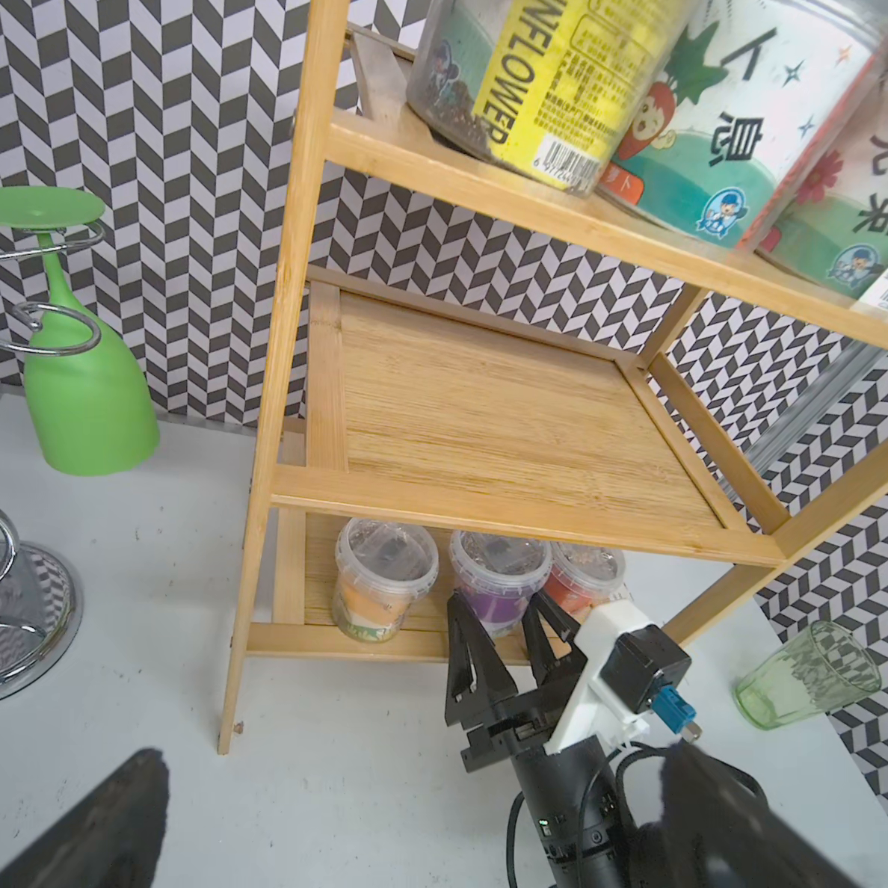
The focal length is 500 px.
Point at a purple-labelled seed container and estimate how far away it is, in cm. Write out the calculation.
Pixel: (504, 565)
Edges: (455, 581), (536, 591)
Apparent size = √((536 − 455)² + (591 − 581)²) = 82 px
Actual size ≈ 5.6 cm
Depth = focal length × actual size / apparent size = 500 × 5.6 / 82 = 34.1 cm
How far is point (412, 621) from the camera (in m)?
0.381
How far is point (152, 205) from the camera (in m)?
0.531
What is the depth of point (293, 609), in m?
0.353
